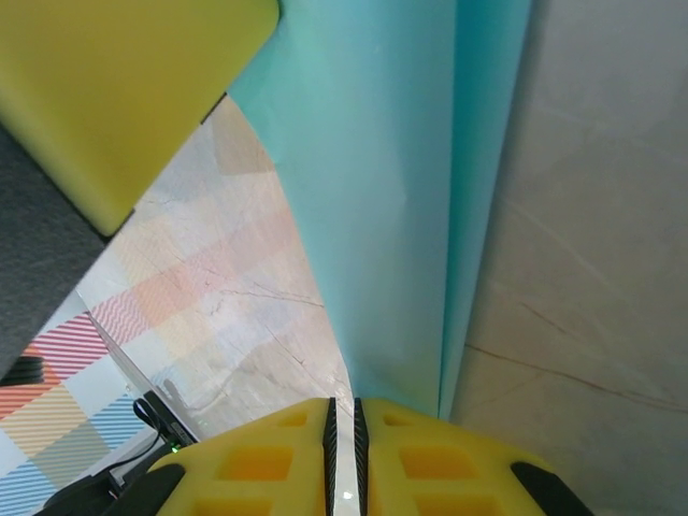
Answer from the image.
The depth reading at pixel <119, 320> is 15 in.
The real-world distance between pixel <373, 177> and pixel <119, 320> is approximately 15 in.
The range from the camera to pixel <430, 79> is 2 in.
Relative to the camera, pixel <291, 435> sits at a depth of 3 in.
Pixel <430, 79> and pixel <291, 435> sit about 2 in from each other.
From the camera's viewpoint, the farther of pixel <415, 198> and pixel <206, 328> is pixel <206, 328>.
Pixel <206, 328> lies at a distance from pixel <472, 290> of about 6 in.
